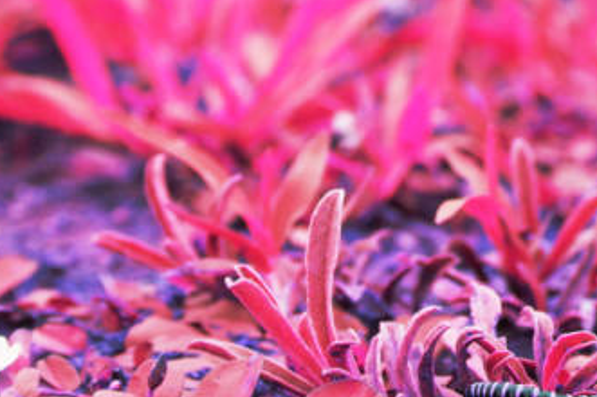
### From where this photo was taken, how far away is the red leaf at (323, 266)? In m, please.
About 0.319 m.

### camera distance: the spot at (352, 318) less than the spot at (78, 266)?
Yes.

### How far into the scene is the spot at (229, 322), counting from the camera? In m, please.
About 0.360 m.

